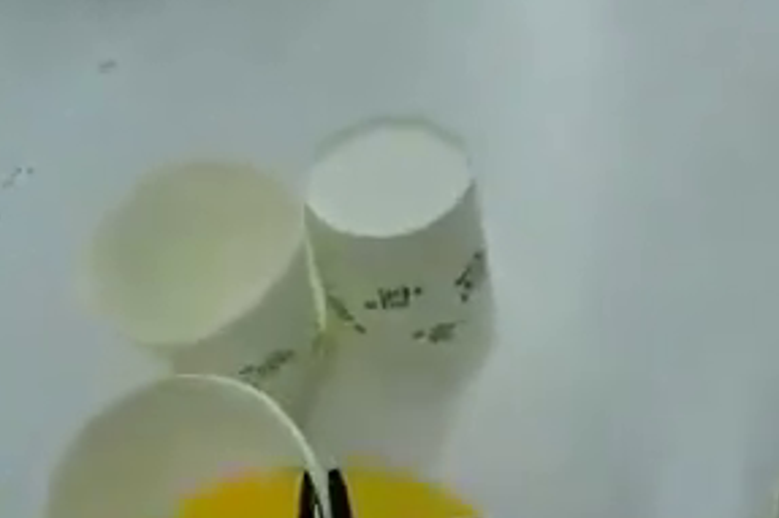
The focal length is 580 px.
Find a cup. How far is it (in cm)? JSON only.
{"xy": [397, 234], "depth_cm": 15.5}
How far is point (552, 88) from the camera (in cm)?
30.3
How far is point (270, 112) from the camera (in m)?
0.345
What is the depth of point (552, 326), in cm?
21.1
